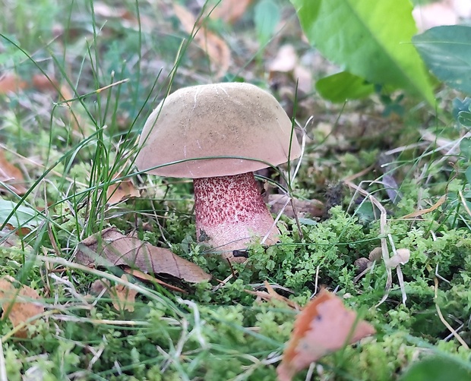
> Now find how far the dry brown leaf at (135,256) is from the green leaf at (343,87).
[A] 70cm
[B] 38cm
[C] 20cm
C
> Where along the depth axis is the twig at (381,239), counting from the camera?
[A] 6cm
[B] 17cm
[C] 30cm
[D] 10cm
C
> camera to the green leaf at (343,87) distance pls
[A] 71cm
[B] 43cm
B
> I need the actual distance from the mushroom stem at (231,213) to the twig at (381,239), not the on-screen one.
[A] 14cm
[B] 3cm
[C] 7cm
C
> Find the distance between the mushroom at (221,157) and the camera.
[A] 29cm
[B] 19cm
A
